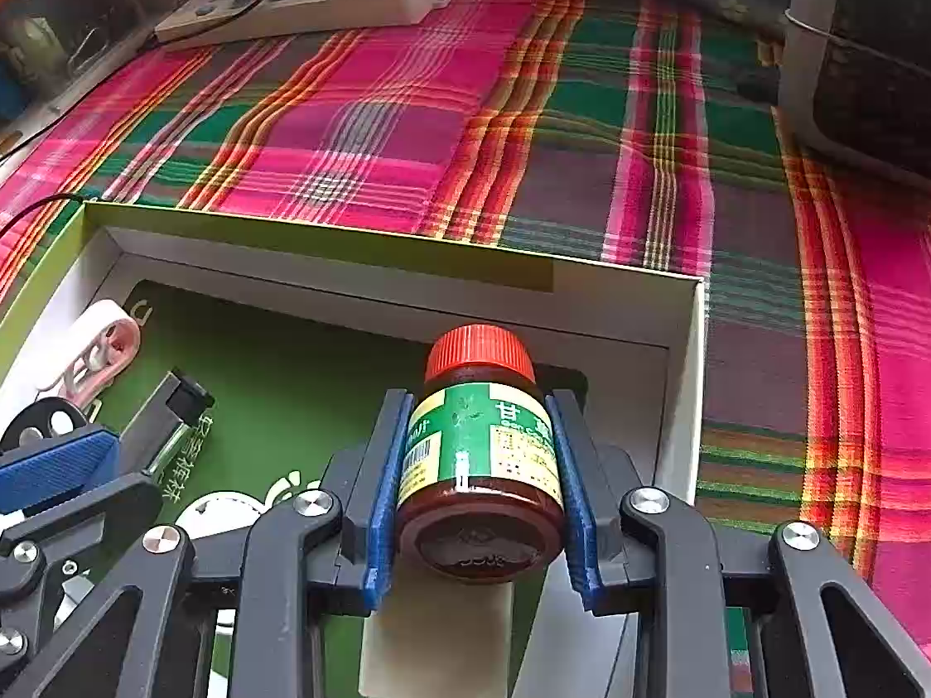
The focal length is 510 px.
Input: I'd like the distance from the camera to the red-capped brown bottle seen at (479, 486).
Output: 7.8 cm.
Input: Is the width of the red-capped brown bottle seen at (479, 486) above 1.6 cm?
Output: Yes.
